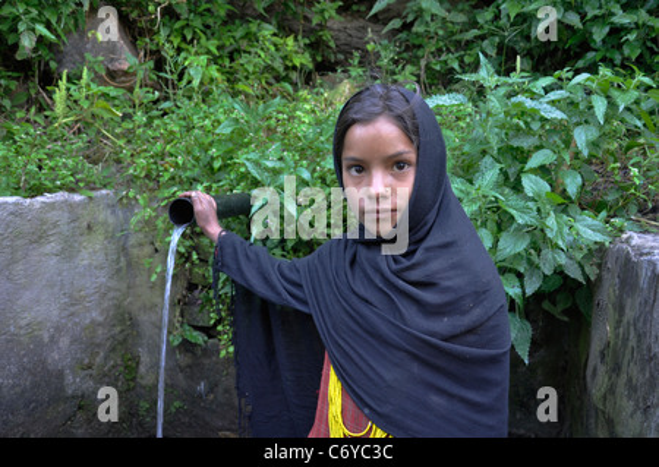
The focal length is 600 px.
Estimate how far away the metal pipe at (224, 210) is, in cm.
209.4
